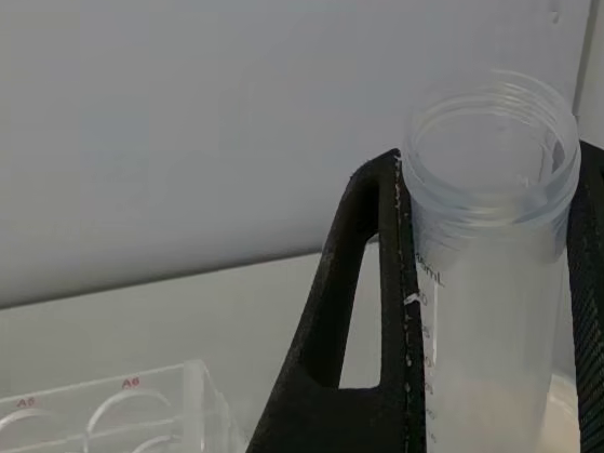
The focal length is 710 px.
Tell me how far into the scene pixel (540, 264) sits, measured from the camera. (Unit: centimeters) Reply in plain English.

From the lens, pixel (540, 264) is about 15.0 centimeters away.

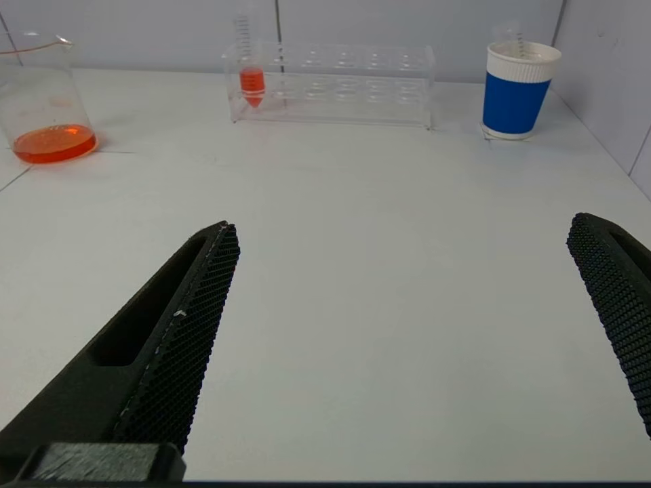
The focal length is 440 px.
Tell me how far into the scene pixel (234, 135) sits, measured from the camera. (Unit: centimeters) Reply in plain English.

From the lens, pixel (234, 135) is about 50.5 centimeters away.

